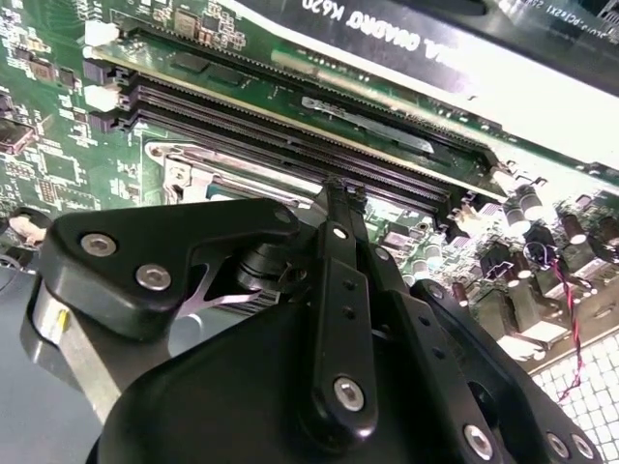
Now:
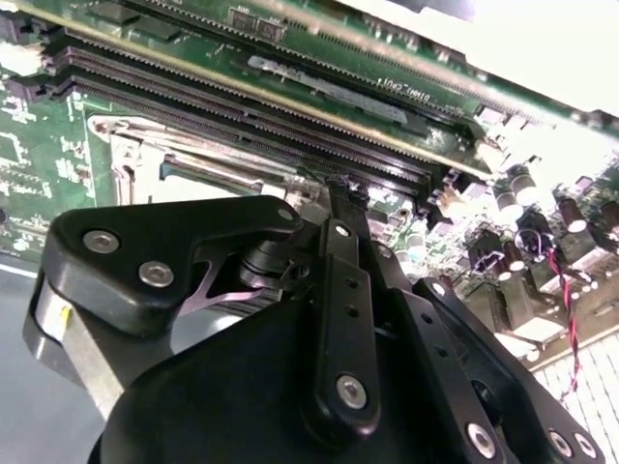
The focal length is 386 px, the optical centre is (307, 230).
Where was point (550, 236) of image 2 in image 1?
[554, 247]
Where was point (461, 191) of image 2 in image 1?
[478, 210]
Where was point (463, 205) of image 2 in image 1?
[478, 221]
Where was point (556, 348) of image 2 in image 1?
[560, 348]
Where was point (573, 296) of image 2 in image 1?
[575, 301]
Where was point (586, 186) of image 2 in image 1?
[586, 203]
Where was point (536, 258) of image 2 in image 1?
[542, 267]
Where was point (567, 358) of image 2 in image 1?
[570, 357]
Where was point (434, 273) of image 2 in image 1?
[448, 280]
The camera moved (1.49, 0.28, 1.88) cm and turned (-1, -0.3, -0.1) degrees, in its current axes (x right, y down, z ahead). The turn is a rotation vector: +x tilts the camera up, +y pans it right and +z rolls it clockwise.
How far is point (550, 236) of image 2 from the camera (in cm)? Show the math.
In image 1: (554, 247)
Lens distortion: small
With the camera's turn undone = (554, 247) rotated by (1, 0.3, 0.1) degrees = (557, 241)
Shift in x = 557 - 550 = 7 px, too small to triangulate
Depth by eye: about 14.6 cm
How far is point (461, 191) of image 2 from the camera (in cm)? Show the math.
In image 1: (478, 210)
Lens distortion: small
With the camera's turn undone = (478, 210) rotated by (1, 0.3, 0.1) degrees = (481, 203)
Shift in x = 481 - 461 = 20 px
Pixels from centre = 481 - 307 = 174 px
Depth = (focal length * move right - pixels from centre * move ahead) / shift = (386 * 1.49 - 174 * 1.88) / 20 = (575.14 - 327.12) / 20 = 248.02 / 20 = 12.4 cm
